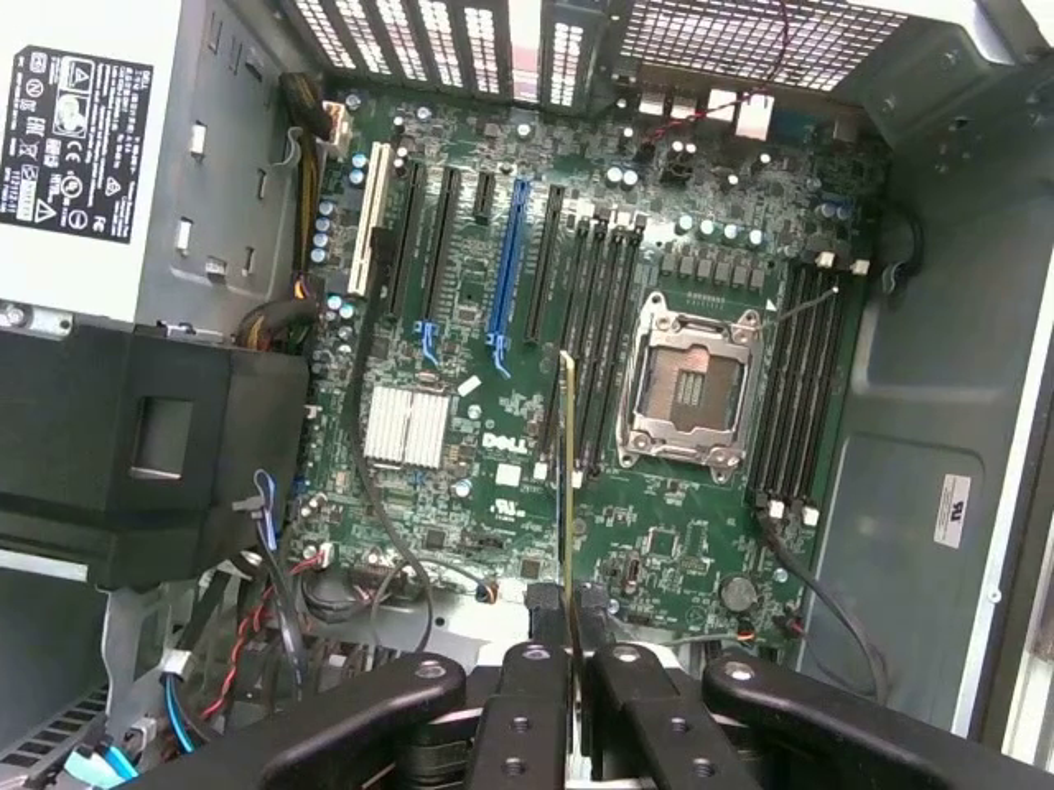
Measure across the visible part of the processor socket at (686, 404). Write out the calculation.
True span ≈ 8.5 cm
Edges: (677, 460), (701, 317)
Apparent span = sqrt((701 - 677)^2 + (460 - 317)^2) = 145 px
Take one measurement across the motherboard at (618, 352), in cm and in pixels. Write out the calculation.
True span ≈ 30.8 cm
Edges: (327, 302), (843, 391)
Apparent span = sqrt((843 - 327)^2 + (391 - 302)^2) = 524 px
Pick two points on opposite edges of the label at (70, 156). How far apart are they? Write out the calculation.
True span ≈ 6.5 cm
Edges: (60, 232), (85, 54)
Apparent span = sqrt((85 - 60)^2 + (232 - 54)^2) = 180 px
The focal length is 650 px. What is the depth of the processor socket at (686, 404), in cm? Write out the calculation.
Depth = focal length * true span / apparent span = 650 * 8.5 / 145 = 38.1 cm
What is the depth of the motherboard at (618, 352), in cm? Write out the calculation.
Depth = focal length * true span / apparent span = 650 * 30.8 / 524 = 38.2 cm
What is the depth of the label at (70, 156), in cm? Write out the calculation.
Depth = focal length * true span / apparent span = 650 * 6.5 / 180 = 23.5 cm
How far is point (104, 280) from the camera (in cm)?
23.7
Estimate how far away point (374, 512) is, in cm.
38.8
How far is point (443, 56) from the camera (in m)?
0.333
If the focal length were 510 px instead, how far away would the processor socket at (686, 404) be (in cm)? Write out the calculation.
Depth = focal length * true span / apparent span = 510 * 8.5 / 145 = 29.9 cm
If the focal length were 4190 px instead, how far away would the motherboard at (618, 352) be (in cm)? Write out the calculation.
Depth = focal length * true span / apparent span = 4190 * 30.8 / 524 = 246.3 cm
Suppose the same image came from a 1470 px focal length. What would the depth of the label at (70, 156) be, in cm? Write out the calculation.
Depth = focal length * true span / apparent span = 1470 * 6.5 / 180 = 53.1 cm
